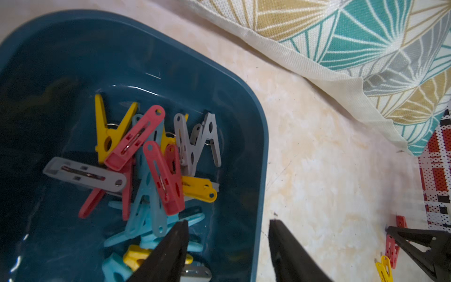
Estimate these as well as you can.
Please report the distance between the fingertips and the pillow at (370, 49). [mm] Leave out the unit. 202
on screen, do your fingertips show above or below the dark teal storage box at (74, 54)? below
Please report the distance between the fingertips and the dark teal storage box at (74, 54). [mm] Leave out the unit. 145
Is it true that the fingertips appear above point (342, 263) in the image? yes
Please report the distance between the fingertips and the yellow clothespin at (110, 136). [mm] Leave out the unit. 116
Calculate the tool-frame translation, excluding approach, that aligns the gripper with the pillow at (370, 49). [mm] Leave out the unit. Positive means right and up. [140, 92]
